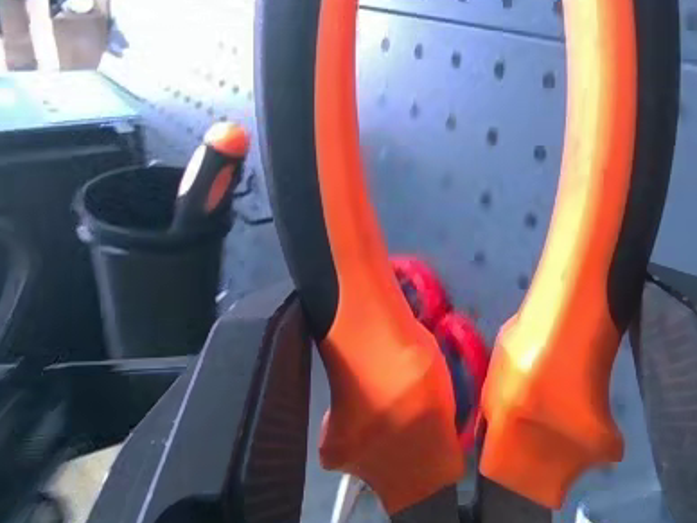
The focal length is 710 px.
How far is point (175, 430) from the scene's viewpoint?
7.3 cm

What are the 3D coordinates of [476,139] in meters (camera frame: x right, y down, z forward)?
(0.054, -0.051, 0.290)

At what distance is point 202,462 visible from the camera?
0.068 metres

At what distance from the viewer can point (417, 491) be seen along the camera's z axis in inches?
3.72

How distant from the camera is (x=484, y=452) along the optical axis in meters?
0.094

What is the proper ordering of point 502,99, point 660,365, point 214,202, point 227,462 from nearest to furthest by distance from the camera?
point 227,462 → point 660,365 → point 502,99 → point 214,202

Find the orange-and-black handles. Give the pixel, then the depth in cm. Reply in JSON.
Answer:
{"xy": [604, 130], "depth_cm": 8.2}

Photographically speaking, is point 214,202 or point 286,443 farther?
point 214,202

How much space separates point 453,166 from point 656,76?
228 millimetres

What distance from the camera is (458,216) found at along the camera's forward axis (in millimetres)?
309

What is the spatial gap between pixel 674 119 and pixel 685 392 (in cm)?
3.3

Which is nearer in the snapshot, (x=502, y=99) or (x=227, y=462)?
(x=227, y=462)

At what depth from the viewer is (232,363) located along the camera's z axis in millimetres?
80

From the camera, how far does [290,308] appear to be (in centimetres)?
9.1

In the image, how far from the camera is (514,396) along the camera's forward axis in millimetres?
89

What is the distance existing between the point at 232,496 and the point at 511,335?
44 mm

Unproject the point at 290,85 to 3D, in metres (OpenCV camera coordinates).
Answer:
(-0.006, -0.020, 0.080)
